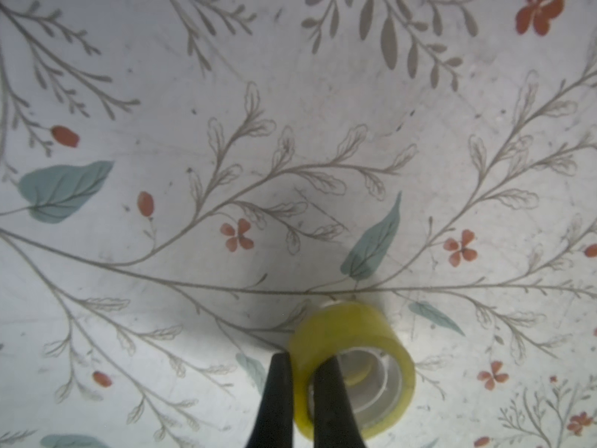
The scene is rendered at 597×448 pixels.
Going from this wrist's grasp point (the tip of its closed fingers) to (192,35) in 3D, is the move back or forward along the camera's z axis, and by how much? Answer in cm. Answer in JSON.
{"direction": "back", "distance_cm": 1.7}

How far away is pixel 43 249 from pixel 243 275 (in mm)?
71

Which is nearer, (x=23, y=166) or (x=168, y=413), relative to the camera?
(x=23, y=166)

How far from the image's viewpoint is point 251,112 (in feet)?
0.277

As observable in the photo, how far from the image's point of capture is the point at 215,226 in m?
0.092

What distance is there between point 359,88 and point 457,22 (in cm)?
3.7

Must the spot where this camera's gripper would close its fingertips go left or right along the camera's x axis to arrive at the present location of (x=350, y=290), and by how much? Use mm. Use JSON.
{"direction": "right", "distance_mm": 20}

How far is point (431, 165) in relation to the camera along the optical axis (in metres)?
0.092

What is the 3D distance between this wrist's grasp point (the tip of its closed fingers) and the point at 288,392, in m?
0.021

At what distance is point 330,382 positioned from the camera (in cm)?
7.7

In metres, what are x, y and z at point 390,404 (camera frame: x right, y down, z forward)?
(0.033, 0.061, 0.091)

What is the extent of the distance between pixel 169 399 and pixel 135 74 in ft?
0.387

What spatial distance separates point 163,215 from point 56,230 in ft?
0.123

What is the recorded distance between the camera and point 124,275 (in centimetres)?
9.4

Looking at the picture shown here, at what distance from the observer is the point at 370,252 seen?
0.321ft

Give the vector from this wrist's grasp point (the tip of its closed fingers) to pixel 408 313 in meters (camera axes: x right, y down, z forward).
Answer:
(0.045, -0.015, 0.010)

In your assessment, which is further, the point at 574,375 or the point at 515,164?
the point at 574,375

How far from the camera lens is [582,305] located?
0.109m

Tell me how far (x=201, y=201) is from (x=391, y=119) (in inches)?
2.84

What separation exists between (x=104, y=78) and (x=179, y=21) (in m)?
0.029

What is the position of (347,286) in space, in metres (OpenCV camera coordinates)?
(0.020, 0.024, 0.101)

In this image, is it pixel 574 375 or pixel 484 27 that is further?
pixel 574 375

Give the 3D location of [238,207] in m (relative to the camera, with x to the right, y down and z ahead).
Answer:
(-0.022, -0.006, 0.091)

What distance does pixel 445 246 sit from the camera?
0.099 metres

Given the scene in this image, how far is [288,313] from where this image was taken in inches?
4.00
